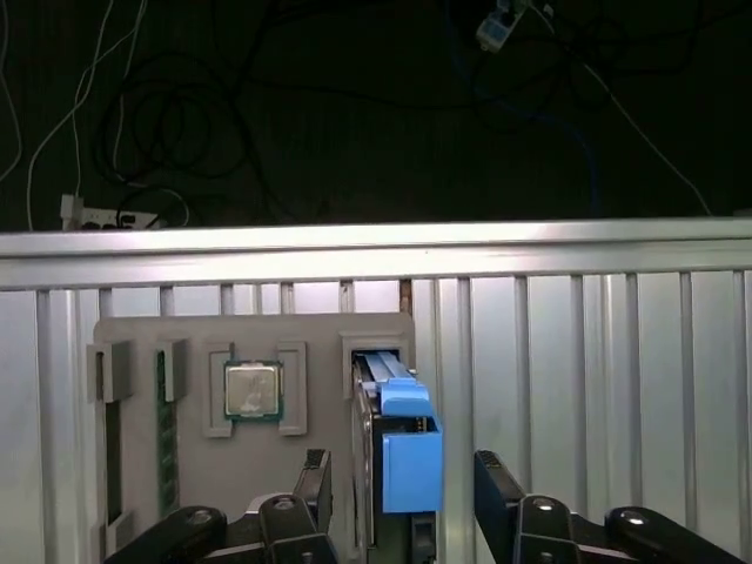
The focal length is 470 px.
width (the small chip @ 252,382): 1.3 in
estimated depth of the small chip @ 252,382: 11.4 in
